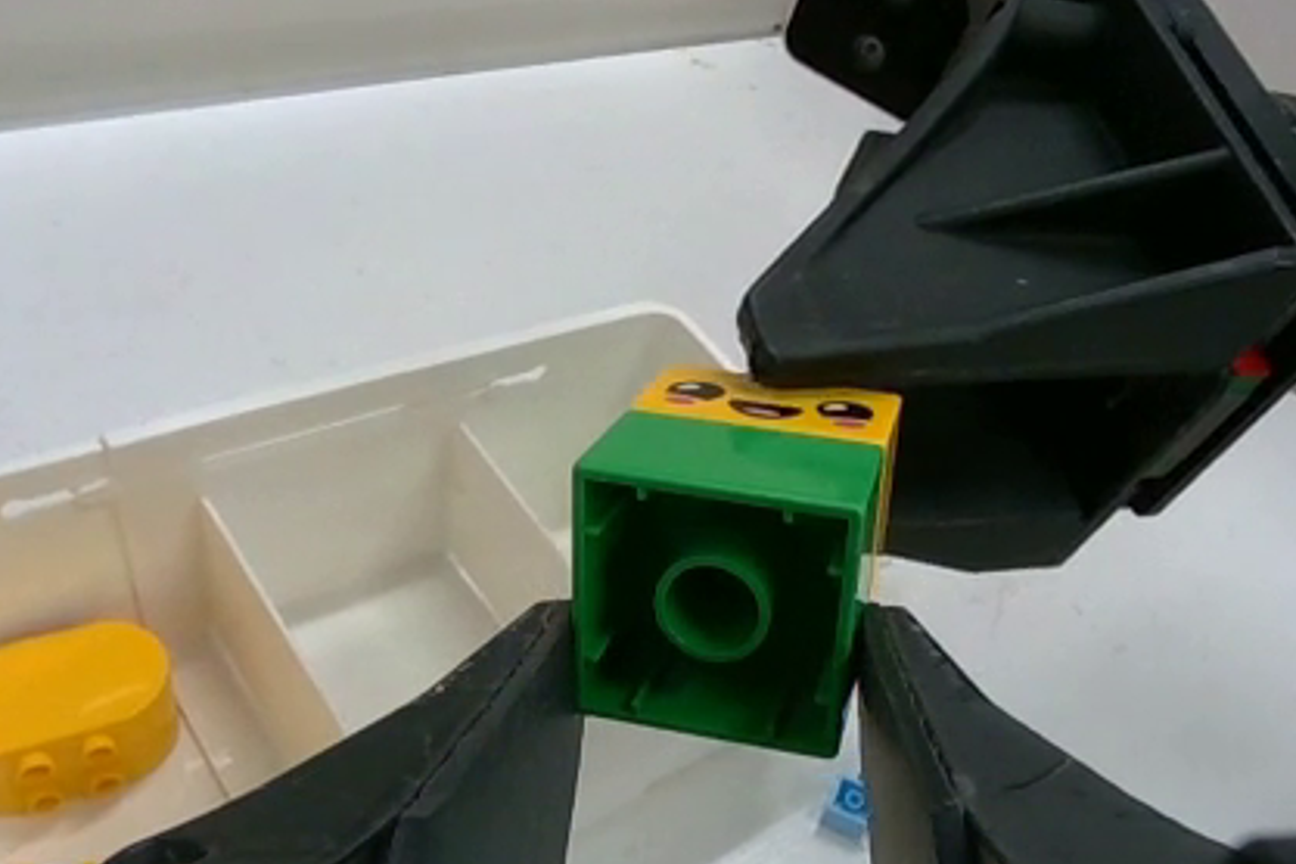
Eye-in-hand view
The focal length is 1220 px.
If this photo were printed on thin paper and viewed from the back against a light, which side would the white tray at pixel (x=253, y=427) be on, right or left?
Right.

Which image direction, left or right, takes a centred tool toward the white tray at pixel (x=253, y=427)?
Left.

